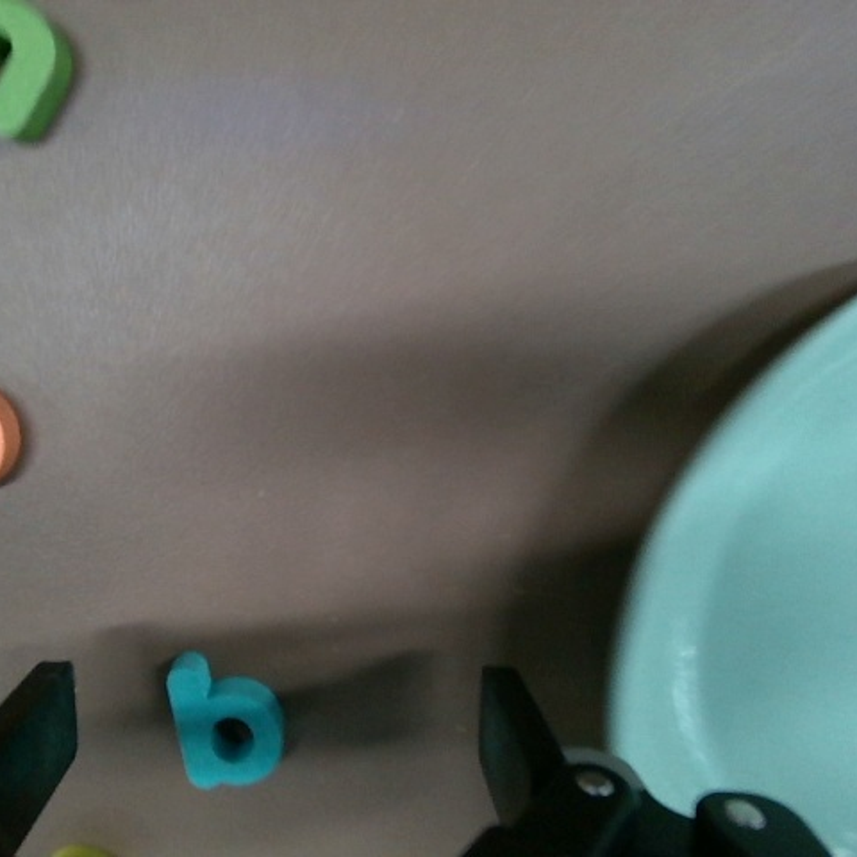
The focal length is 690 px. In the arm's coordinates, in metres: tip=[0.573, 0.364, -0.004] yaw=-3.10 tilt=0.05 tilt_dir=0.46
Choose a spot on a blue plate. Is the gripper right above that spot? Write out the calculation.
Blue plate: at (756, 686)
Spot straight below the gripper: (285, 675)
Gap right in the picture: about 0.109 m
Gap up in the picture: about -0.001 m
Picture right, in the arm's axes = (cos(yaw), sin(yaw)) = (cos(-3.10), sin(-3.10)) = (-0.999, -0.042)
Picture up, in the arm's axes = (-sin(yaw), cos(yaw)) = (0.042, -0.999)
Move = gap right * picture right + gap up * picture up = 0.109 * (-0.999, -0.042) + (-0.001) * (0.042, -0.999) = (-0.109, -0.004) m
New position = tip + move = (0.573, 0.364) + (-0.109, -0.004) = (0.464, 0.360) m
Length of the move = sqrt((-0.109)^2 + (-0.004)^2) = 0.109 m
Lined up (within 0.02 m)? 0.109 >= 0.02, so no
